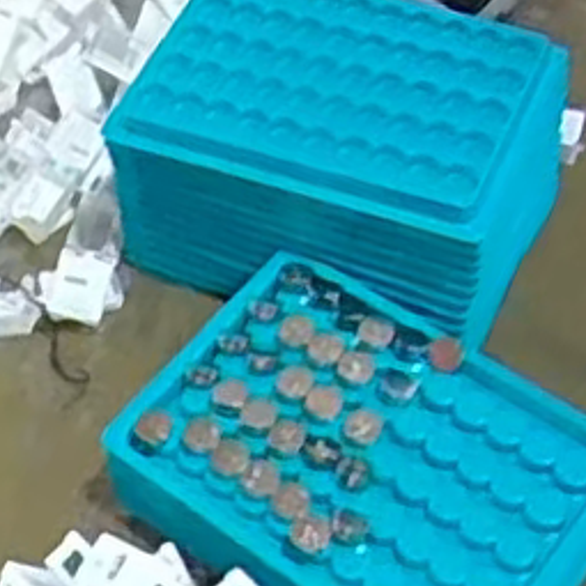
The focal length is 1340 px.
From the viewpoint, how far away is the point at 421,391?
16.17 inches

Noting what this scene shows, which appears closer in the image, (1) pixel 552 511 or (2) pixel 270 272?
(1) pixel 552 511

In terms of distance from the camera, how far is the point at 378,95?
1.418 feet

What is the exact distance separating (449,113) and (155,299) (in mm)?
123

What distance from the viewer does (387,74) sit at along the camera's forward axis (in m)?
0.437

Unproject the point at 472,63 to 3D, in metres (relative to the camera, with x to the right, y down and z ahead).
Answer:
(0.058, -0.075, 0.439)

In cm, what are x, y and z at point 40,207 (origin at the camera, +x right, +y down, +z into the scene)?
(-9.4, -3.1, 49.2)

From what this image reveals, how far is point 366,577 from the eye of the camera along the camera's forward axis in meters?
0.376

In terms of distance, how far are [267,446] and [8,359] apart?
0.373ft

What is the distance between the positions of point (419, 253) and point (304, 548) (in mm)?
98

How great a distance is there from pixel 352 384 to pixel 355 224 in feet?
0.167

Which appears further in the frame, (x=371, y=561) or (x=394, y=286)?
(x=394, y=286)

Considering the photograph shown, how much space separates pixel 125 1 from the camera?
1.762 feet

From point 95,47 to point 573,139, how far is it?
0.609ft

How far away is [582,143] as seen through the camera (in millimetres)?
507

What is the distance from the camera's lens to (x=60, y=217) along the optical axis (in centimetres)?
49.1

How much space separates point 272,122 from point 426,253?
0.065 m

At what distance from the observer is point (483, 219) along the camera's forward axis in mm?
402

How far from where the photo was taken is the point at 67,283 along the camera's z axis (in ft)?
1.536

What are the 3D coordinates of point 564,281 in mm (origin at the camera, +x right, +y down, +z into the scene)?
(95, -4, 473)

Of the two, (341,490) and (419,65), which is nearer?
(341,490)
